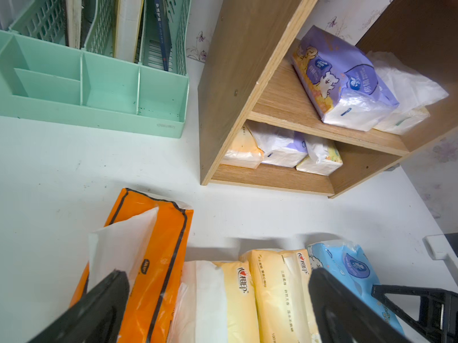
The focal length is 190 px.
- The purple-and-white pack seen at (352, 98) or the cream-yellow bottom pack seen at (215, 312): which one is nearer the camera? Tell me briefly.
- Closer: the cream-yellow bottom pack
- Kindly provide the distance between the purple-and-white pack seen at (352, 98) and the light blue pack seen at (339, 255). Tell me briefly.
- Best guess: 24 centimeters.
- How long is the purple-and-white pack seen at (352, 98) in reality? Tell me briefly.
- Around 17 centimeters long.
